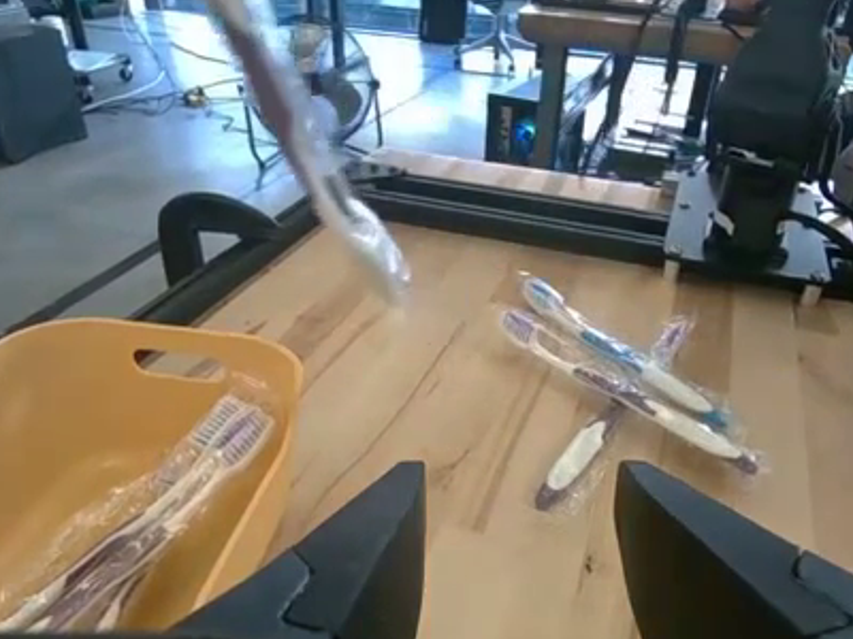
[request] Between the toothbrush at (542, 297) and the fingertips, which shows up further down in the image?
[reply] the fingertips
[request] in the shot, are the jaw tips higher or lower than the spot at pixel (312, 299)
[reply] lower
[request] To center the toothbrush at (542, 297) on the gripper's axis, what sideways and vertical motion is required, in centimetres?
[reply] 4.2 right, then 7.3 down
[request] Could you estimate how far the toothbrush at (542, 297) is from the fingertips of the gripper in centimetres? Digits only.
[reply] 40.0
